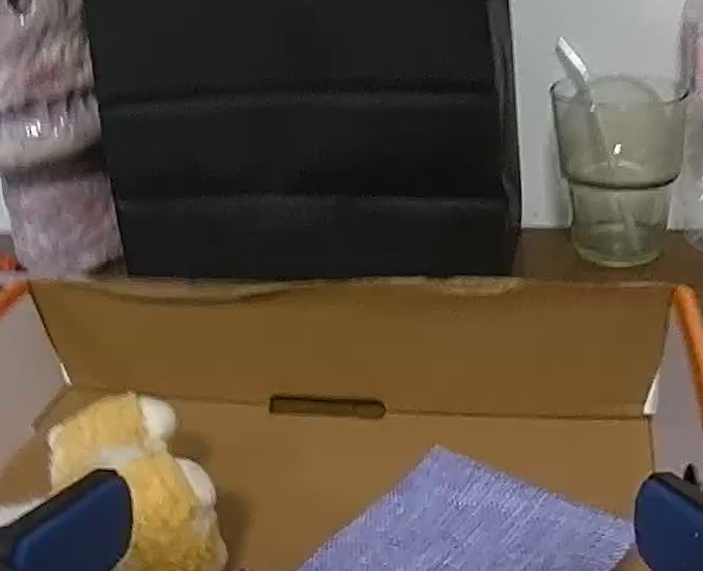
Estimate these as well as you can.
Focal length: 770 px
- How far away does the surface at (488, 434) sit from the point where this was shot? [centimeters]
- 34.2 cm
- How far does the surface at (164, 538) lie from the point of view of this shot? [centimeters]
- 24.9 cm
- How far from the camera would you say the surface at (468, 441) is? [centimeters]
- 34.0 cm
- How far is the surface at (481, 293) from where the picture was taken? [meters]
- 0.324 m
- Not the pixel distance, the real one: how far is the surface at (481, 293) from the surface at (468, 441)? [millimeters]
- 69 mm
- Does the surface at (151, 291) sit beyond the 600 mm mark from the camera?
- no
